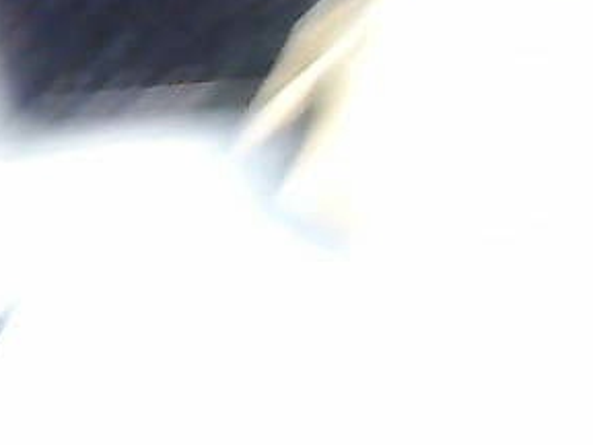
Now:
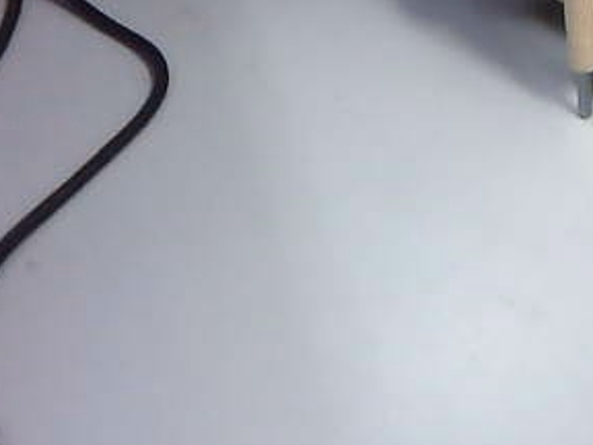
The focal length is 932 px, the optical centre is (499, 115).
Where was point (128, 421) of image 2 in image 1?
out of view
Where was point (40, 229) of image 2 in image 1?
out of view
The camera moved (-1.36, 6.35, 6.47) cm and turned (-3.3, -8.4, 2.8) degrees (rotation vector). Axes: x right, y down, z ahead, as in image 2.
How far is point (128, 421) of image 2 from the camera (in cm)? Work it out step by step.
Match in image 1: out of view, so can't triangulate
Estimated depth ≈ 21.6 cm
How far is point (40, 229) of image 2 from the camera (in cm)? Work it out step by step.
Match in image 1: out of view, so can't triangulate
Estimated depth ≈ 25.2 cm
